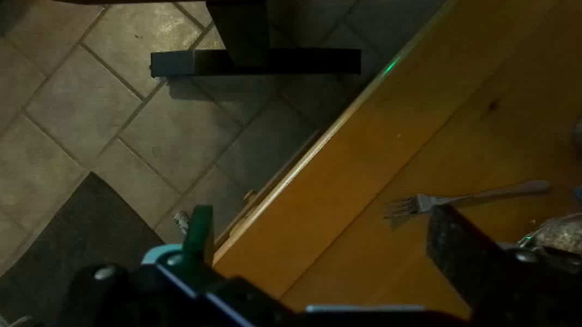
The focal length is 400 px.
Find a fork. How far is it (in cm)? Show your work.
Position in the image: (415, 204)
Opposite edges: (389, 209), (548, 181)
Size in pixels = √((548 − 389)² + (209 − 181)²) = 161 px
True size ≈ 16.8 cm
Depth = focal length × true size / size in pixels = 400 × 16.8 / 161 = 41.7 cm
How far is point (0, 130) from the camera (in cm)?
149.5
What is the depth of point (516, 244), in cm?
43.7
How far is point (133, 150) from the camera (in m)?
1.449
